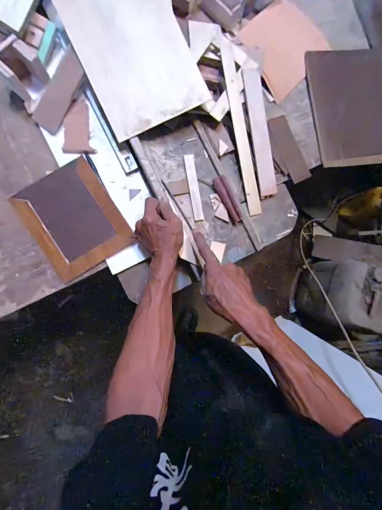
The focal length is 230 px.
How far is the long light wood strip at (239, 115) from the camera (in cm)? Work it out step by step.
Edge pixels: (222, 36), (255, 215)
True size ≈ 39.0 cm
Apparent size = √((255 − 222)² + (215 − 36)²) = 182 px
Depth = focal length × true size ÷ apparent size = 230 × 39.0 ÷ 182 = 49.3 cm
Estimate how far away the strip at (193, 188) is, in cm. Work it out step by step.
Edge pixels: (188, 154), (199, 221)
True size ≈ 14.0 cm
Apparent size = √((199 − 188)² + (221 − 154)²) = 68 px
Depth = focal length × true size ÷ apparent size = 230 × 14.0 ÷ 68 = 47.4 cm
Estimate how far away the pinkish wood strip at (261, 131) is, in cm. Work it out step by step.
Edge pixels: (249, 66), (268, 196)
True size ≈ 28.6 cm
Apparent size = √((268 − 249)² + (196 − 66)²) = 131 px
Depth = focal length × true size ÷ apparent size = 230 × 28.6 ÷ 131 = 50.2 cm
